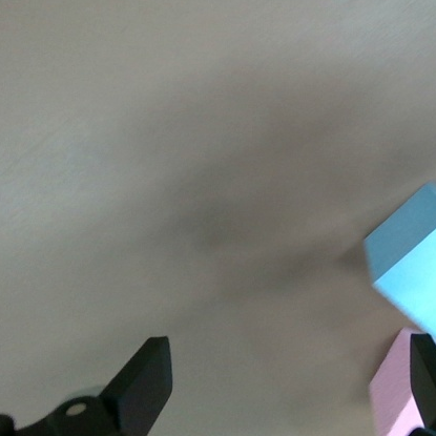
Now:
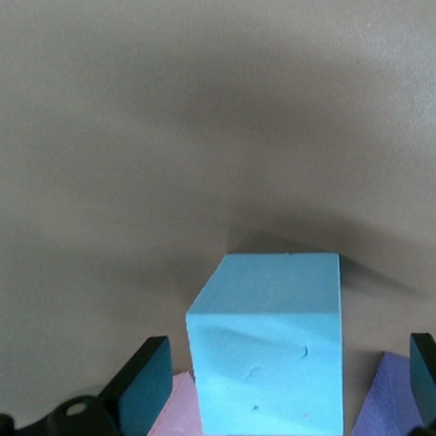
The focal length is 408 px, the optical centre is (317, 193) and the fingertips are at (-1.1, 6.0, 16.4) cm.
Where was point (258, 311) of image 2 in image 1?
[410, 249]
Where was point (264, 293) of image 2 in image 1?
[405, 238]
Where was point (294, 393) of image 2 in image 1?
out of view
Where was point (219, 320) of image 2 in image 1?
[393, 271]
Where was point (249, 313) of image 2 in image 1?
[406, 254]
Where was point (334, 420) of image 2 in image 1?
out of view
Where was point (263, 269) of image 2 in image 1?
[393, 227]
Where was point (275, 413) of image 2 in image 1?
out of view
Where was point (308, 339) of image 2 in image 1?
out of view
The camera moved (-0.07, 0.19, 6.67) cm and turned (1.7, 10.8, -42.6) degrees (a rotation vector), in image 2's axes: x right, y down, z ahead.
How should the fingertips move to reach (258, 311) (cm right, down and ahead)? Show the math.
Match in image 1: (410, 249)
Lens distortion: small
Without the rotation = (410, 249) rotated by (-1.7, -10.8, 42.6) degrees = (273, 280)
Parallax in y = 280 - 311 = -31 px
Pixels from centre = 280 - 193 = 87 px
Depth = (focal length * move down - pixels from centre * move ahead) / parallax = (408 * 0.19 - 87 * 6.67) / (-31) = (77.52 - 580.29) / (-31) = -502.77 / (-31) = 16.2 cm
Right of the camera = (x - centre x) * depth / focal length = (258 - 317) * 16.2 / 408 = -2.3 cm
Down from the camera = (y - centre y) * depth / focal length = (311 - 193) * 16.2 / 408 = 4.7 cm
From the fingertips = (right, down, depth) - fingertips = (-2.3, 4.7, 16.2) - (-1.1, 6.0, 16.4) = (-1.2, -1.3, -0.2) cm
Is that point where the fingertips would close? maybe
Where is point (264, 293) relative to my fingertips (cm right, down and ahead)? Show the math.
Match in image 1: (405, 238)
Lens distortion: small
Without the rotation = (405, 238) rotated by (-1.7, -10.8, 42.6) degrees = (277, 269)
Parallax in y = 269 - 293 = -24 px
Pixels from centre = 269 - 193 = 76 px
Depth = (focal length * move down - pixels from centre * move ahead) / parallax = (408 * 0.19 - 76 * 6.67) / (-24) = (77.52 - 506.92) / (-24) = -429.4 / (-24) = 17.9 cm
Right of the camera = (x - centre x) * depth / focal length = (264 - 317) * 17.9 / 408 = -2.3 cm
Down from the camera = (y - centre y) * depth / focal length = (293 - 193) * 17.9 / 408 = 4.4 cm
From the fingertips = (right, down, depth) - fingertips = (-2.3, 4.4, 17.9) - (-1.1, 6.0, 16.4) = (-1.2, -1.6, 1.5) cm
Is that point where the fingertips would close? no
